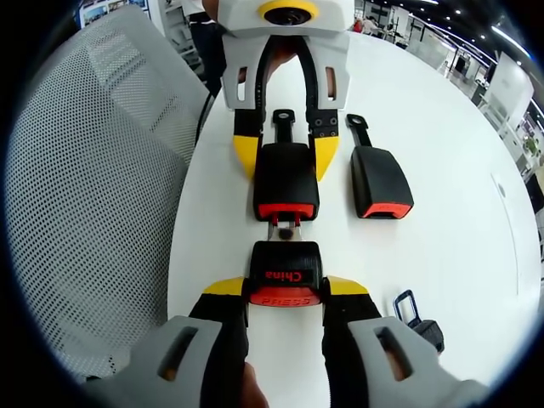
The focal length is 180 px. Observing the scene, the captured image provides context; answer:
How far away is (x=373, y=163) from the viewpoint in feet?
0.488

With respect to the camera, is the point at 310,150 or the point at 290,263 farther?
the point at 310,150

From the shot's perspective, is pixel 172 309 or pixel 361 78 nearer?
pixel 172 309

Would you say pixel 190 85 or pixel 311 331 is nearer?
pixel 311 331

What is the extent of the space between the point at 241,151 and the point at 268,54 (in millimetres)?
85

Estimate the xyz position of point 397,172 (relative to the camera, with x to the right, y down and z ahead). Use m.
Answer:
(0.113, -0.031, 0.142)

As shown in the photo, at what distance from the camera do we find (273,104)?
0.237m

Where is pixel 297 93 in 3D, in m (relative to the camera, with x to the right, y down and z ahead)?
(0.033, -0.184, 0.257)

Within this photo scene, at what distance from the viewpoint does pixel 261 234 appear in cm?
15.1

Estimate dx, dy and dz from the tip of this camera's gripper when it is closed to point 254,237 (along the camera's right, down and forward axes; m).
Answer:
(-0.024, -0.034, 0.025)

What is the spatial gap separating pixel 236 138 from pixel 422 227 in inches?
8.16

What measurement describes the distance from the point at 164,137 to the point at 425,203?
0.317 meters

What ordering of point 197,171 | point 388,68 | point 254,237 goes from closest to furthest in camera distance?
1. point 254,237
2. point 197,171
3. point 388,68

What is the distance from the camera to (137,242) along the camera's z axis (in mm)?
126

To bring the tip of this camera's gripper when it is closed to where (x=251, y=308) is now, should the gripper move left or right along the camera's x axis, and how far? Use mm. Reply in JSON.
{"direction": "left", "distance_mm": 25}

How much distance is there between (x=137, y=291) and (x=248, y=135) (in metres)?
0.173

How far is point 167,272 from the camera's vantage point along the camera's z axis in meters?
0.149

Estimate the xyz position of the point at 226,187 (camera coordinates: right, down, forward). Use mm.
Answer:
(-51, -17, 174)

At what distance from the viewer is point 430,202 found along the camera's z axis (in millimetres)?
165

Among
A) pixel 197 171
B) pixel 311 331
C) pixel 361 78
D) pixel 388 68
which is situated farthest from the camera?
pixel 388 68

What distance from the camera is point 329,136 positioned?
0.457ft

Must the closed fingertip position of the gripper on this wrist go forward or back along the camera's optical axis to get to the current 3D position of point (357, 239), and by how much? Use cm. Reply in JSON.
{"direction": "forward", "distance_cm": 2.2}

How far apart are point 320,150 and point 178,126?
0.577 feet

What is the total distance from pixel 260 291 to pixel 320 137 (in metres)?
0.127

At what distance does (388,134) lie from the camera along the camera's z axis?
0.214 m

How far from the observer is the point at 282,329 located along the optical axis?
0.114 metres

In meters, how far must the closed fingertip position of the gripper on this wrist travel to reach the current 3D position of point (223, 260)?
0.054
